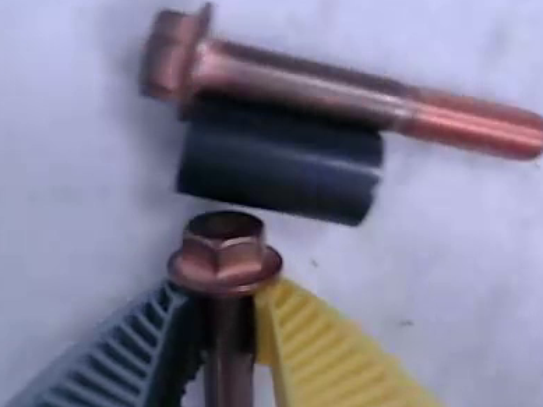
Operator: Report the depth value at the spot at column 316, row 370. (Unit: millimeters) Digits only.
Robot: 101
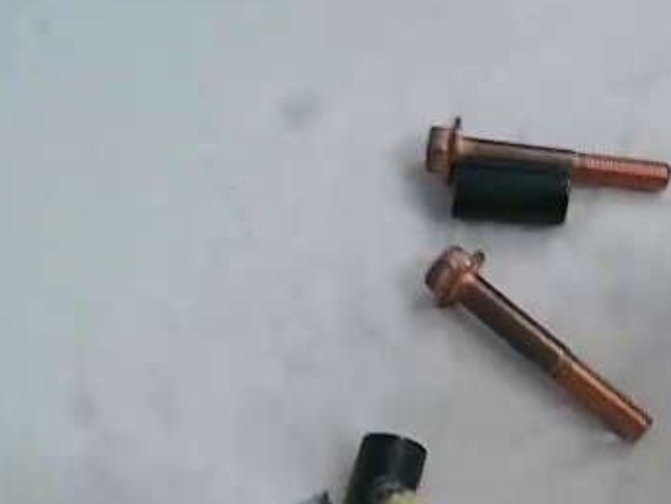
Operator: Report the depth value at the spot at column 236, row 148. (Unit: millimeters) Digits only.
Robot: 292
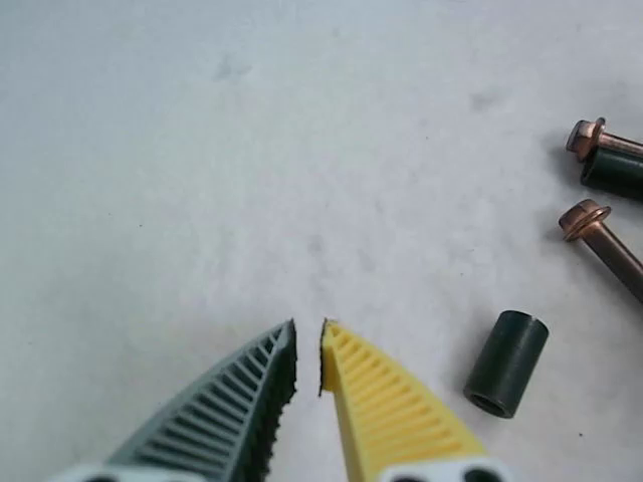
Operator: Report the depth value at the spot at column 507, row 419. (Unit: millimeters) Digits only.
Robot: 158
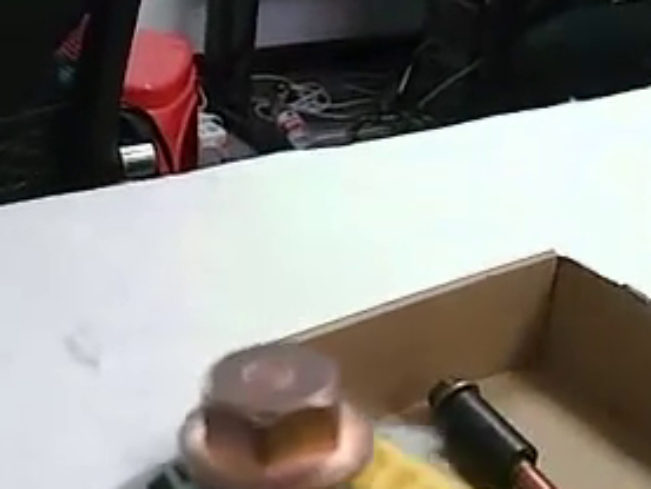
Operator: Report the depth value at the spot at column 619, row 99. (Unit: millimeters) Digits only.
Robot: 719
